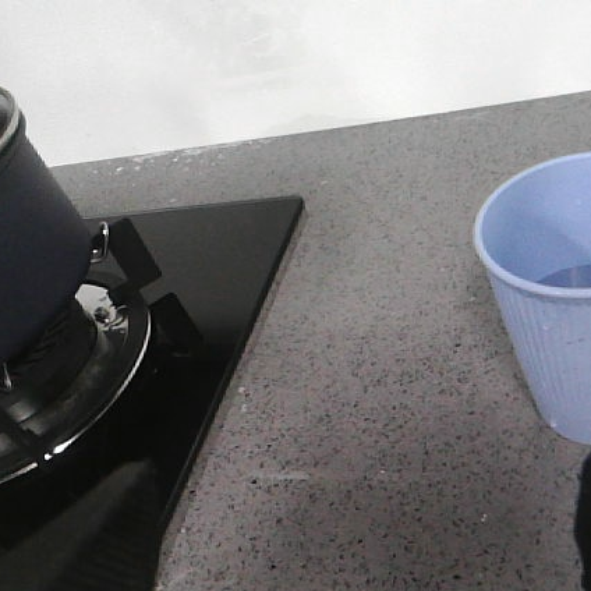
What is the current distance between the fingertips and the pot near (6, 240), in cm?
Something like 27.7 cm.

